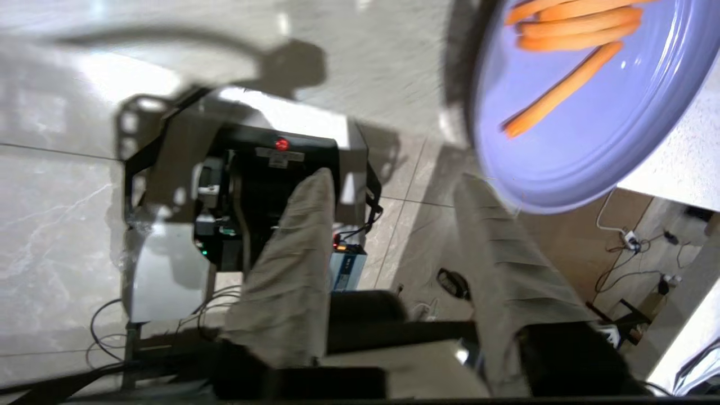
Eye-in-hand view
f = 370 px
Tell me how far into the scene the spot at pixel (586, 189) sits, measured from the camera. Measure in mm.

About 308 mm.

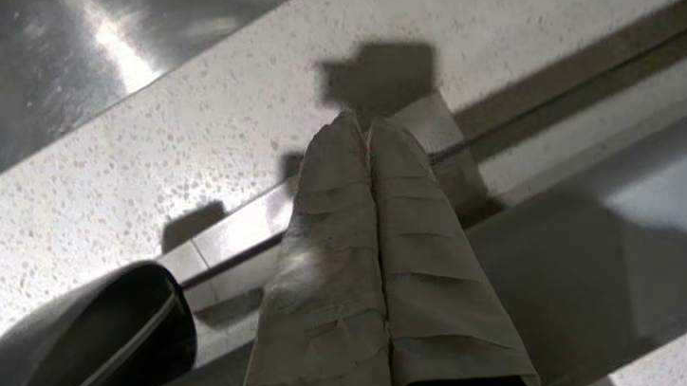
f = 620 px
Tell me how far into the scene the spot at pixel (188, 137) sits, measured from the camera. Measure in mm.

About 392 mm.

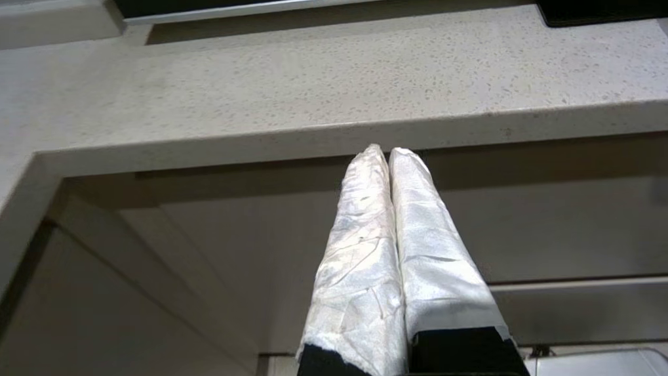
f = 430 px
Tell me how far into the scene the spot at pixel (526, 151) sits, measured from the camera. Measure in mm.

About 401 mm.

